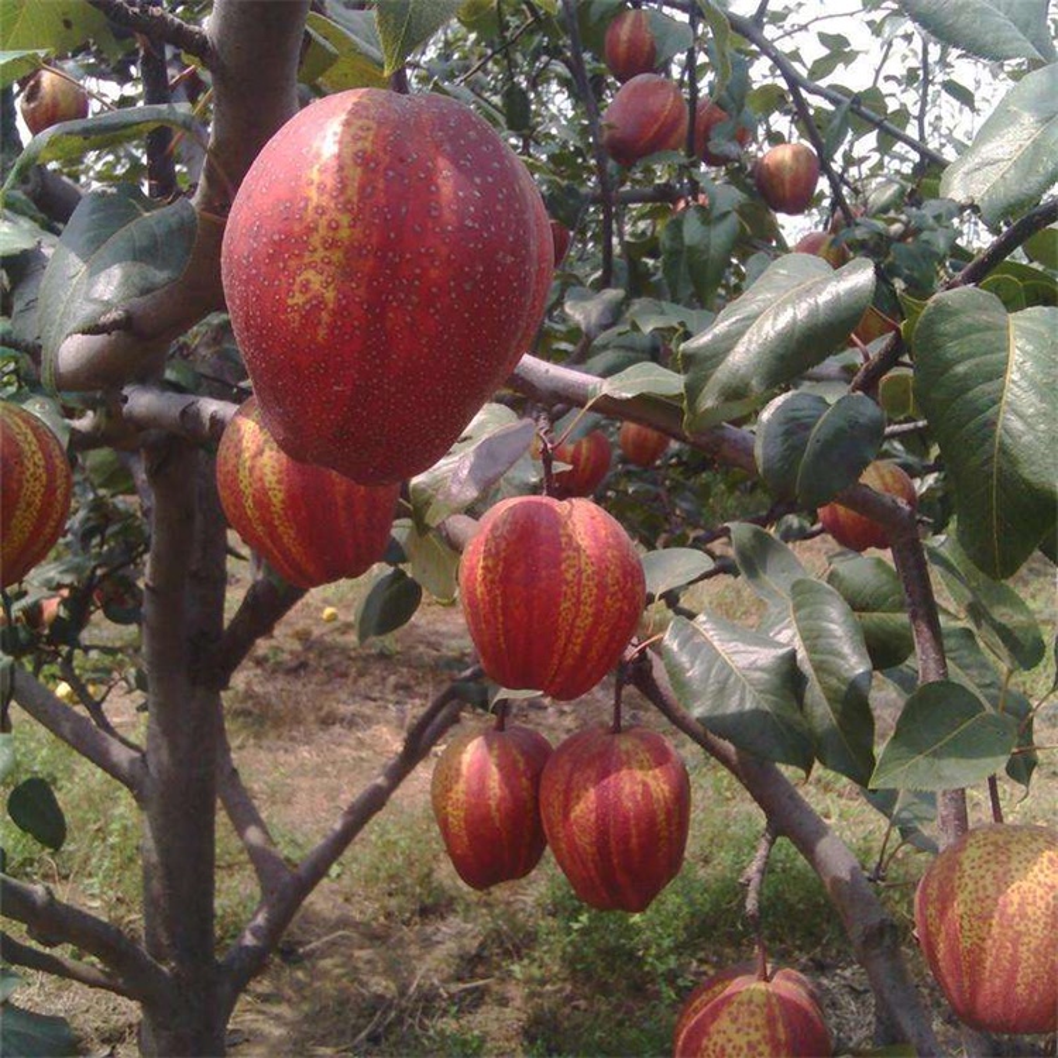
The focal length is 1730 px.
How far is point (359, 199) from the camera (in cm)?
48.5
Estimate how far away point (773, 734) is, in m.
0.705
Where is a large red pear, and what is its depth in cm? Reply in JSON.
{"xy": [382, 278], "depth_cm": 48.4}
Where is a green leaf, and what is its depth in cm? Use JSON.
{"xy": [834, 679], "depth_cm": 72.1}
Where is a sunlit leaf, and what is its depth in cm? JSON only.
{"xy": [772, 335], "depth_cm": 61.7}
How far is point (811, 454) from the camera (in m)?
0.686
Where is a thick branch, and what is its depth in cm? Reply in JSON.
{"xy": [337, 842], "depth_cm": 123.9}
